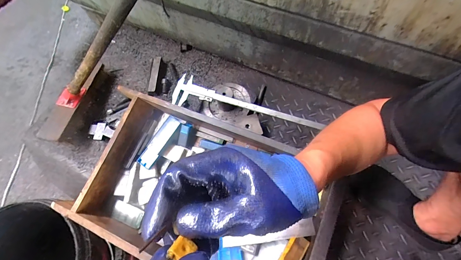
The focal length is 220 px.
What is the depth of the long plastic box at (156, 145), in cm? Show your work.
Opposite edges: (178, 119), (142, 166)
Actual span: about 14.9 cm
Span in pixels = sqrt((178 - 142)^2 + (166 - 119)^2) = 59 px
Depth = focal length * actual span / span in pixels = 220 * 14.9 / 59 = 55.6 cm
